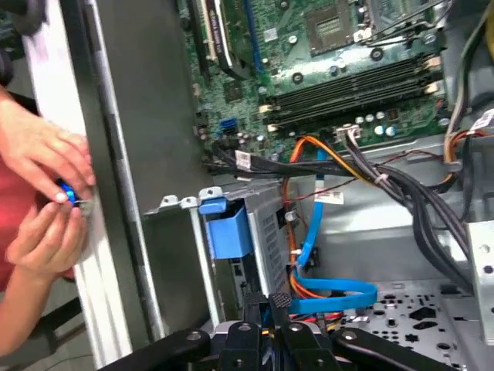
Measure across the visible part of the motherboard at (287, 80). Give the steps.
Actual size ≈ 24.9 cm
Opposite edges: (192, 80), (441, 80)
Size in pixels = 441 − 192 = 249 px
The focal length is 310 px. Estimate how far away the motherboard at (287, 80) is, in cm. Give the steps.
Depth = focal length × actual size ÷ size in pixels = 310 × 24.9 ÷ 249 = 31.0 cm
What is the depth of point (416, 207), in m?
0.212
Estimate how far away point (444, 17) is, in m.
0.256
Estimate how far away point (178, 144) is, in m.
0.303
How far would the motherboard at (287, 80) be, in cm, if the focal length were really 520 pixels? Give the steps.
Depth = focal length × actual size ÷ size in pixels = 520 × 24.9 ÷ 249 = 52.0 cm
